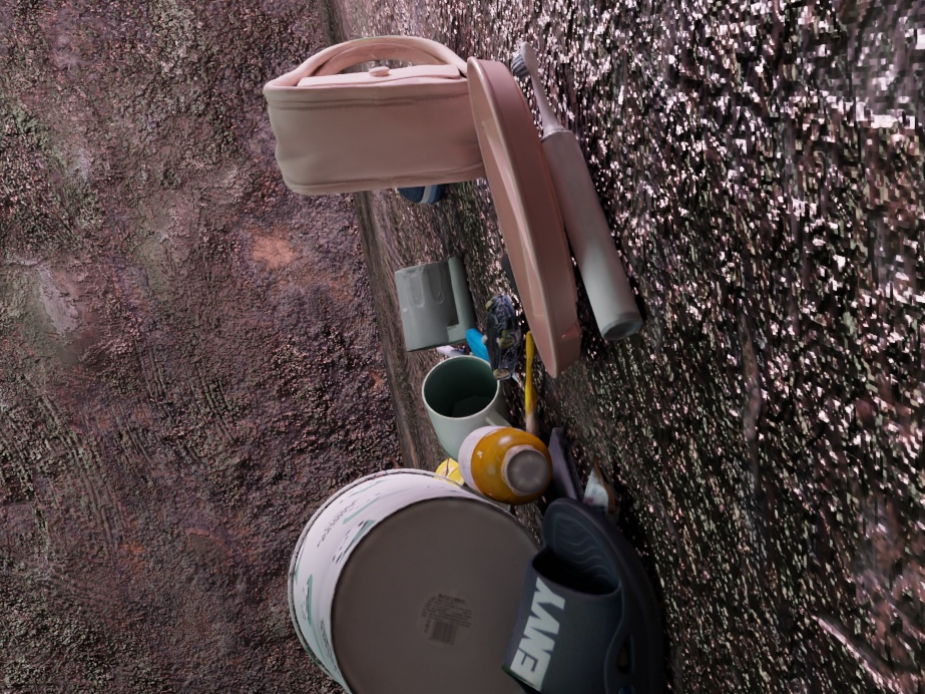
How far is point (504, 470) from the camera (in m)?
0.795
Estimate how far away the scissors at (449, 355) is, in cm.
123.6
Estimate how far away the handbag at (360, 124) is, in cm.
84.2
